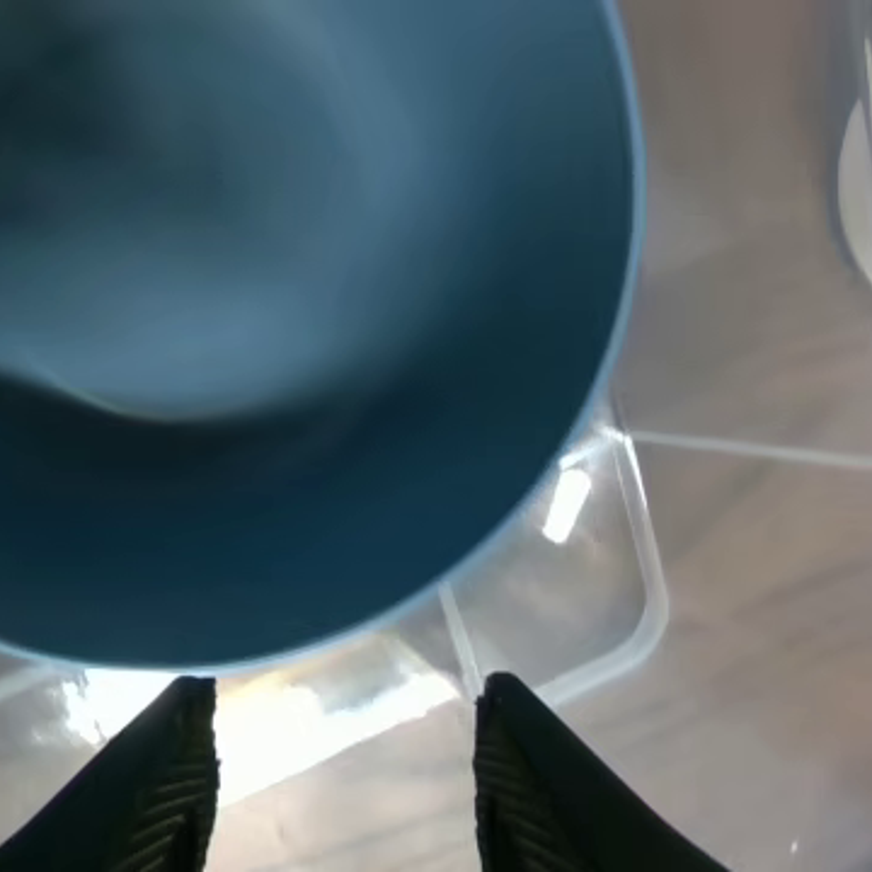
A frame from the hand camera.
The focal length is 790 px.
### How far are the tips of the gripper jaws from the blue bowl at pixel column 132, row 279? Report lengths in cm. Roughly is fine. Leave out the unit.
13

